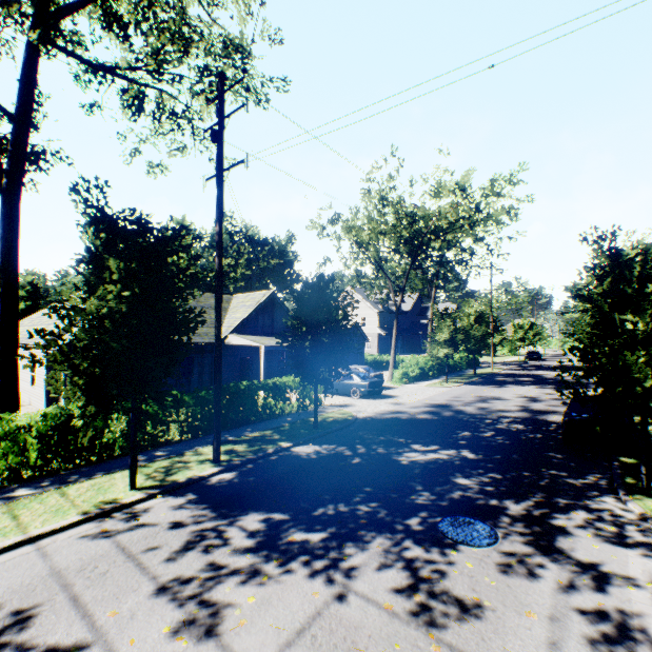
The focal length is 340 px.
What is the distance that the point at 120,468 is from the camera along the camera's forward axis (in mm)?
9767

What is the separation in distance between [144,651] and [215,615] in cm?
88

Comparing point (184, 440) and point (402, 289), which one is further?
point (402, 289)

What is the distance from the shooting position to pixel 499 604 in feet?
16.1

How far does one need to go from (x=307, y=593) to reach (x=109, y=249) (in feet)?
27.7

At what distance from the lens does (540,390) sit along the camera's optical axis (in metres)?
24.5

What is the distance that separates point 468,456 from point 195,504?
829cm

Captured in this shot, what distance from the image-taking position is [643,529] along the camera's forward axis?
6.83 metres

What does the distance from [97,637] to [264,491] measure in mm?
4385

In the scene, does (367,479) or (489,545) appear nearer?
(489,545)

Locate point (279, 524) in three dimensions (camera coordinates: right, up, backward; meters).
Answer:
(-0.97, -4.13, -7.04)

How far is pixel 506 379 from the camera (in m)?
30.6

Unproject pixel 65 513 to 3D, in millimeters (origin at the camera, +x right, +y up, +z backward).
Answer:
(-5591, -4033, -7267)

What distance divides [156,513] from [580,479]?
10.9 meters

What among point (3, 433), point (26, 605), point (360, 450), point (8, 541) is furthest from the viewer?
point (360, 450)

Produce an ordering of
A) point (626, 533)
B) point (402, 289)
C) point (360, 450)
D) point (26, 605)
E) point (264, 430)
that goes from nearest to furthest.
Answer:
point (26, 605) < point (626, 533) < point (360, 450) < point (264, 430) < point (402, 289)

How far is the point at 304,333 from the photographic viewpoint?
42.0ft

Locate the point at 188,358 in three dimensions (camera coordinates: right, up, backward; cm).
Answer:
(-971, -231, -2374)

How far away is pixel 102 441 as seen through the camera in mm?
10188

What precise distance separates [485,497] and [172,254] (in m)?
9.82

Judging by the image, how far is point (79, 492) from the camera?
27.0ft

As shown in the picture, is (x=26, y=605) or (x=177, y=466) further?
(x=177, y=466)

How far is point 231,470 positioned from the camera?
991 centimetres
